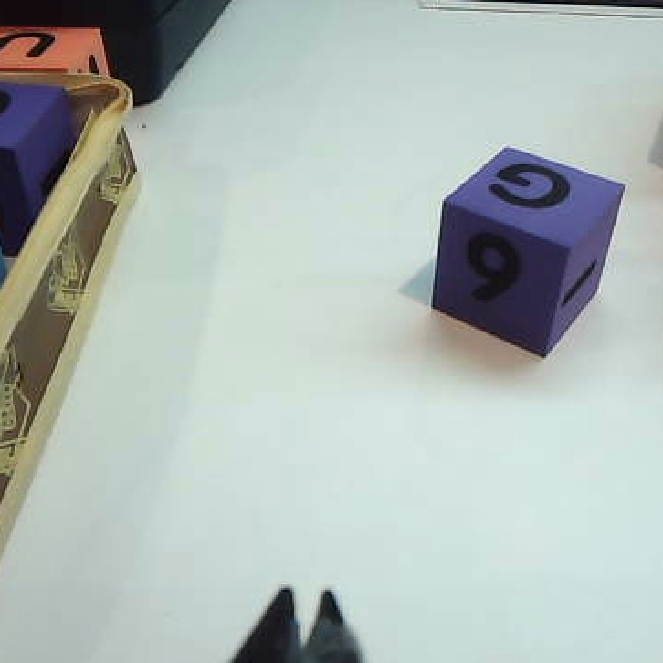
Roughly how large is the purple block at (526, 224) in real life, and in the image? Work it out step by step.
True size ≈ 6.9 cm
Opposite edges: (491, 332), (548, 161)
Size in pixels = √((548 - 491)² + (332 - 161)²) = 180 px
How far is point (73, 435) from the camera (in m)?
0.27
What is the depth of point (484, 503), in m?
0.25
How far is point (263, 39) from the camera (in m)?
0.53
